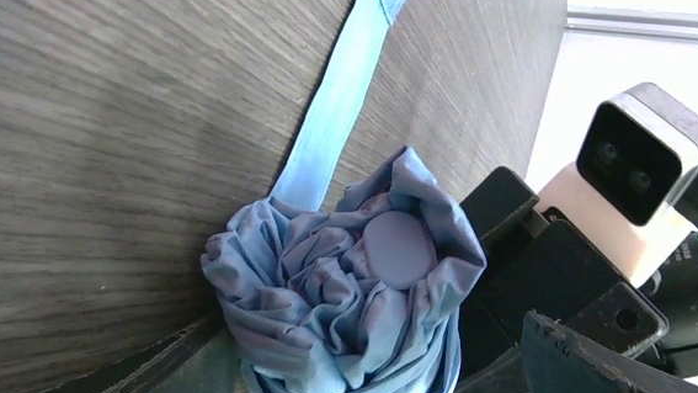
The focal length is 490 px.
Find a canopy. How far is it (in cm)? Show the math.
Pixel: (353, 333)
Edges: (214, 286), (471, 230)
Apparent span = √((471 - 214)² + (286 - 230)²) = 263 px
Physical span ≈ 6.6 cm
Depth = focal length · physical span / apparent span = 490 · 6.6 / 263 = 12.3 cm
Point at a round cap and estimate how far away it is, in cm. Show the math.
Pixel: (400, 248)
Edges: (372, 221), (420, 277)
Apparent span = √((420 - 372)² + (277 - 221)²) = 74 px
Physical span ≈ 1.8 cm
Depth = focal length · physical span / apparent span = 490 · 1.8 / 74 = 11.9 cm
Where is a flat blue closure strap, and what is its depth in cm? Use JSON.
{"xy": [329, 125], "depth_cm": 17.9}
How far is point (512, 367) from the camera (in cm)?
17.1
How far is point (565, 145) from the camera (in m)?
0.748
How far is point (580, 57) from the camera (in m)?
0.752
